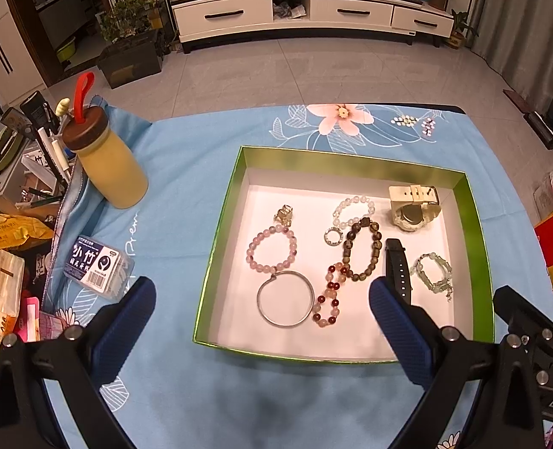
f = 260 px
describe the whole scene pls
A table with a blue floral cloth holds an open box with beaded bracelets, a metal bangle, a ring-shaped piece and a watch-like item in it. A yellowish container with a brown lid and a small clear-sided package are to the left, next to some clutter. Behind the table there's a tiled floor, a white cabinet with drawers and a potted plant.

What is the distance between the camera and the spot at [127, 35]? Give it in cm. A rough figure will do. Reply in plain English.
That's 117 centimeters.

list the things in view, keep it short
open box, beaded bracelets, metal bangle, yellowish container, small package, tablecloth, cabinet, plant, gripper fingers

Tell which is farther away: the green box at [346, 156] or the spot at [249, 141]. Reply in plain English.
The spot at [249, 141] sits farther back.

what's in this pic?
A shallow green-rimmed box of bracelets and other jewelry sits on a blue floral tablecloth, with dark gripper fingers in the foreground.

